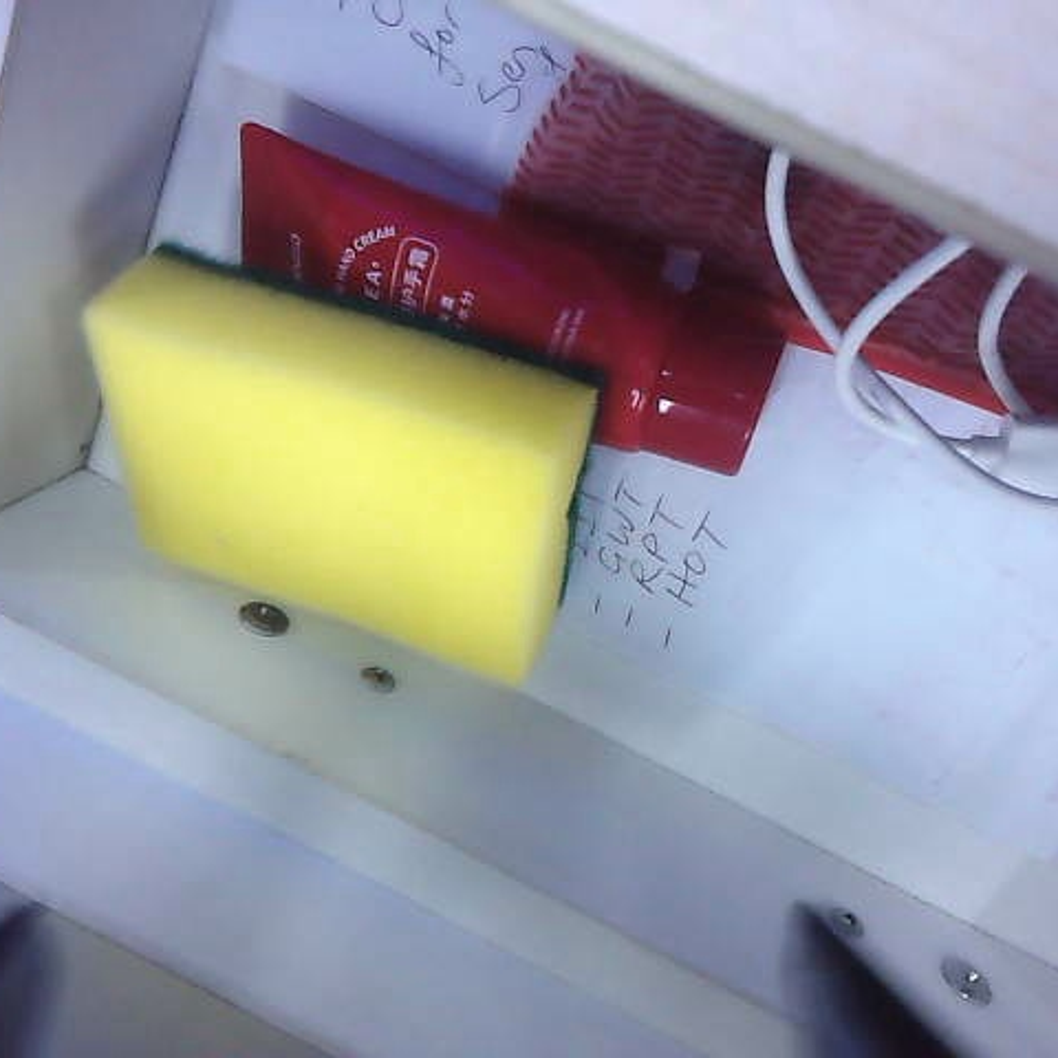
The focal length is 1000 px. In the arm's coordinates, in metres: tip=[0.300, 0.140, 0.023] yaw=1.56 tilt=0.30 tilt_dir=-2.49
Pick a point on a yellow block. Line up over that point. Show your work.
Yellow block: pixel (362, 468)
Going straight down, the gripper lands at: (605, 491)
Error right in the image ≈ -0.041 m
Error up in the image ≈ 0.017 m
Image right, in the arm's axes = (cos(yaw), sin(yaw)) = (cos(1.56), sin(1.56)) = (0.011, 1.000)
Image up, in the arm's axes = (-sin(yaw), cos(yaw)) = (-1.000, 0.011)
Move = error right * image right + error up * image up = -0.041 * (0.011, 1.000) + 0.017 * (-1.000, 0.011) = (-0.017, -0.041) m
Goal = tip + move = (0.300, 0.140) + (-0.017, -0.041) = (0.283, 0.099) m
Distance to move = sqrt((-0.017)^2 + (-0.041)^2) = 0.044 m
Lined up to begin with (within 0.02 m)? 0.044 >= 0.02, so no
